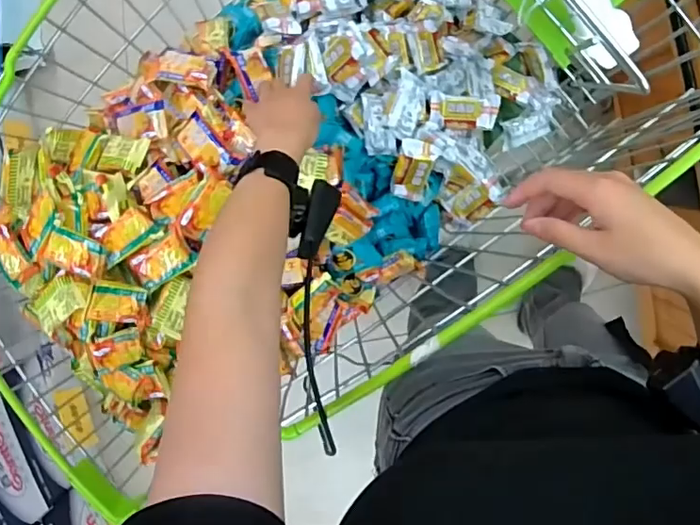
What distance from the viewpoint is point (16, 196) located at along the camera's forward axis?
1.937ft

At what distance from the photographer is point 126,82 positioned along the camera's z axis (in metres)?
0.651

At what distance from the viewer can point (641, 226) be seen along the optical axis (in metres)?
0.313

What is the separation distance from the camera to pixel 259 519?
25.5cm

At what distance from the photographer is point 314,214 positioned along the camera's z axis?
0.500 metres

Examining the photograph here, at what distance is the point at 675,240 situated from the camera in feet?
0.999
